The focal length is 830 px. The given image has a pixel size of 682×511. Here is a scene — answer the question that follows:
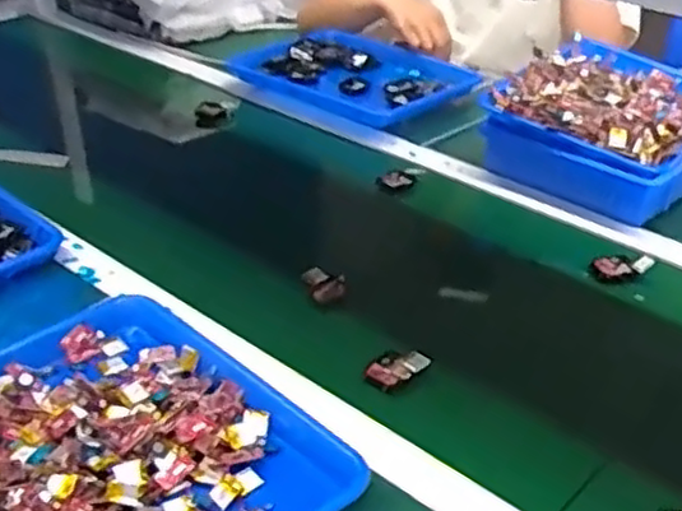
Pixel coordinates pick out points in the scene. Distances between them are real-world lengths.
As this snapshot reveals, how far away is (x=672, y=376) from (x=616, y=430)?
0.428 feet

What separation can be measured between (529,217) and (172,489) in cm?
60.6

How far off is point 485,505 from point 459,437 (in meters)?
0.53

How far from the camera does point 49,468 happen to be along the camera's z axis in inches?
23.18

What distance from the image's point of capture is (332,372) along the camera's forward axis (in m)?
0.70

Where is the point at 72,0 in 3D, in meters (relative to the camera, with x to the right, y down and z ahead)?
(-0.462, -0.437, 1.528)

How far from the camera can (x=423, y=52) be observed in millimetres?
1295

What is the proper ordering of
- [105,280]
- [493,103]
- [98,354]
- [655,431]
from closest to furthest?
[98,354] < [105,280] < [493,103] < [655,431]

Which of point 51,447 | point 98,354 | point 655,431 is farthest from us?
point 655,431

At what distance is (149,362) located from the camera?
0.71 meters

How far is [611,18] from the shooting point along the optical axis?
117.7 centimetres

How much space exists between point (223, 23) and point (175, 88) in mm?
137

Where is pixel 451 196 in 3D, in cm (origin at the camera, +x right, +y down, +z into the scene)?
(14.1, -7.3, 105.5)

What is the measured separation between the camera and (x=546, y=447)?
2.475 ft

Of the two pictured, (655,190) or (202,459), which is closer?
(202,459)

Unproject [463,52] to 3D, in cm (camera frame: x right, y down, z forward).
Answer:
(20.1, -32.8, 138.4)

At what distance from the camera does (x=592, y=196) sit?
0.90m

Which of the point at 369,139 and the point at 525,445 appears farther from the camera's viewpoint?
the point at 369,139

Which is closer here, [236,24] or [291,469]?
[291,469]

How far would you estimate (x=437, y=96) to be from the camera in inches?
45.78

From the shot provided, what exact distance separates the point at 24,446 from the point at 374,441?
0.59 m

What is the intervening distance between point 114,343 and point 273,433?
19.0 cm

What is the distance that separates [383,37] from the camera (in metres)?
1.35
